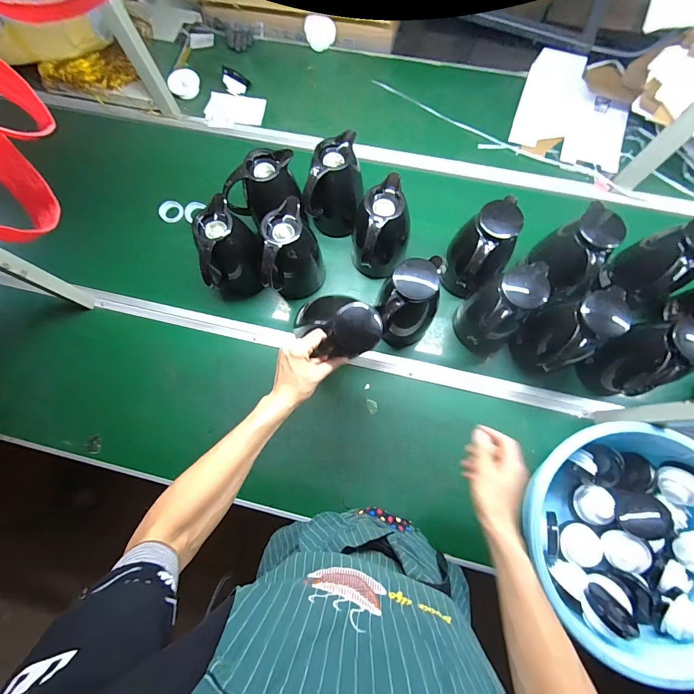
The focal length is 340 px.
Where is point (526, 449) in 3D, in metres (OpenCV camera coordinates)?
(0.370, 0.212, 0.698)

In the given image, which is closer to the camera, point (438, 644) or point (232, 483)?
point (438, 644)

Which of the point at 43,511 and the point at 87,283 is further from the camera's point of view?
the point at 43,511

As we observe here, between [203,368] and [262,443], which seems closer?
[262,443]

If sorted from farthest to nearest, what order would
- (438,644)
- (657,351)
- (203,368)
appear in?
(203,368) → (657,351) → (438,644)

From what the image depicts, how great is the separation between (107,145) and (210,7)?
2.092 ft

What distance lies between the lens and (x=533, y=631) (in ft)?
1.22

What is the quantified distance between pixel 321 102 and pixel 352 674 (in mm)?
1220

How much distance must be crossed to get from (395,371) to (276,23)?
1115mm

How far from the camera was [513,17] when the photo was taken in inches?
62.62

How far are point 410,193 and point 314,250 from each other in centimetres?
26.6

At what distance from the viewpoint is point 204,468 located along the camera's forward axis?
0.42 m

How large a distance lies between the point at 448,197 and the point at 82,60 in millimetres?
1107

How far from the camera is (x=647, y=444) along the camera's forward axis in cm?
61.5

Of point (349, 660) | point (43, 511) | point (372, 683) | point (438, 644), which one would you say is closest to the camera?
point (372, 683)

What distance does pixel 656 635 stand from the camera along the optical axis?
562 millimetres

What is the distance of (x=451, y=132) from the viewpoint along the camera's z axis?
3.027 ft

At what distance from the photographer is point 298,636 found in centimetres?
25.2

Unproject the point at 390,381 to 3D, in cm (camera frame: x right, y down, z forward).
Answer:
(9.6, 7.7, 74.8)

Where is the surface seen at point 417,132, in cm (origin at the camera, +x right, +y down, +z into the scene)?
(19.7, -60.5, 95.4)

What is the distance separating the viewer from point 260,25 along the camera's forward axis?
103.7 centimetres

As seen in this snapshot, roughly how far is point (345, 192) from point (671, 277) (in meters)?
0.65

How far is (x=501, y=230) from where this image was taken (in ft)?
2.00
